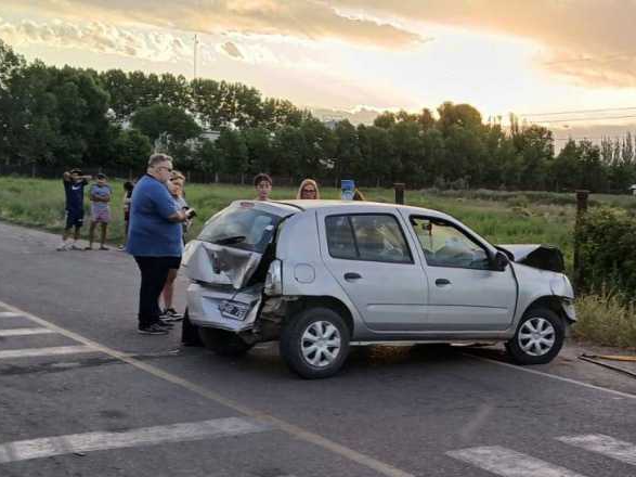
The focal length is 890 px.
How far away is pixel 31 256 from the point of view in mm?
16990

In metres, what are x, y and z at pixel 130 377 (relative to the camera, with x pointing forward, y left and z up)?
(7.51, 1.58, -1.18)

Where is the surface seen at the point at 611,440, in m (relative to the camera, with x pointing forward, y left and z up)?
(6.18, -2.05, -1.41)

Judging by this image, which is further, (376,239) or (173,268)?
(173,268)

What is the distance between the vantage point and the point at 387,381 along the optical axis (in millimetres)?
7789

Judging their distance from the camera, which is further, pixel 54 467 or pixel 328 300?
pixel 328 300

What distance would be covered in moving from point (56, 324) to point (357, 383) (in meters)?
3.92

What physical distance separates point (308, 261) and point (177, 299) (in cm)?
518

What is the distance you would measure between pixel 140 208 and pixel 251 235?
1935 mm

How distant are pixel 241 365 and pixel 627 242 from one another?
792 centimetres

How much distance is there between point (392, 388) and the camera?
24.6 feet

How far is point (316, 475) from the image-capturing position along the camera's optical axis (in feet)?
17.1

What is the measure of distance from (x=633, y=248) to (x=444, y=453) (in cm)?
901

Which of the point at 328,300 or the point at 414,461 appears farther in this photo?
the point at 328,300

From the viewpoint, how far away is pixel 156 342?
919cm

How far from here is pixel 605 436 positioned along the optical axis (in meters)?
6.29

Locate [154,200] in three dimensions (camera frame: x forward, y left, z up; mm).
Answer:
(9426, 1733, 408)

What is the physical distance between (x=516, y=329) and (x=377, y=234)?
1.74m

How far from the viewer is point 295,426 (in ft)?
20.4

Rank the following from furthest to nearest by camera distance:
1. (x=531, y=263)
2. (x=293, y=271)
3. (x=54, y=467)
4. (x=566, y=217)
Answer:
(x=566, y=217) > (x=531, y=263) > (x=293, y=271) > (x=54, y=467)

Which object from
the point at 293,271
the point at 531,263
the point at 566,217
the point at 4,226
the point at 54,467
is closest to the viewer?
the point at 54,467

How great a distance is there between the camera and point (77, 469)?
5170mm

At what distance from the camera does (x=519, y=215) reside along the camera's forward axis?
49.0 meters
